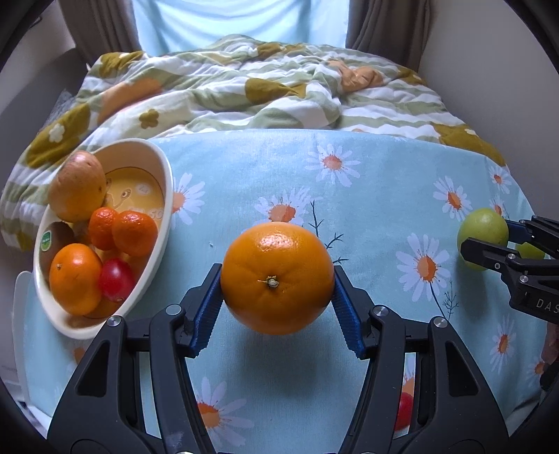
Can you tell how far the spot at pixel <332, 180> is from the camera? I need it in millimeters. 189 millimetres
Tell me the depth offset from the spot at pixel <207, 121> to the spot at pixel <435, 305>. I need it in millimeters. -368 millimetres
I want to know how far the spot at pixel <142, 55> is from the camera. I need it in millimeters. 566 millimetres
